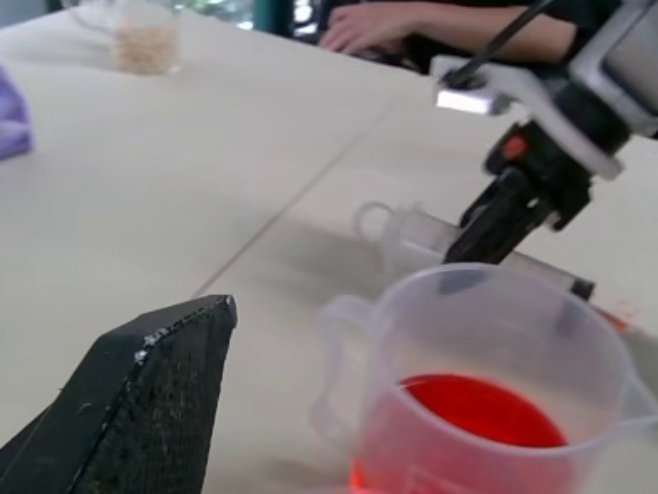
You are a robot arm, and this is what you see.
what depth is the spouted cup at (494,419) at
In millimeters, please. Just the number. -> 258
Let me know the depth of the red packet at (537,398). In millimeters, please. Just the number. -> No red packet visible.
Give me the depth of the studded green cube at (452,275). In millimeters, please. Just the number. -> Not in the image.
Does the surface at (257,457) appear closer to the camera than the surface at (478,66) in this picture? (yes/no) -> Yes.
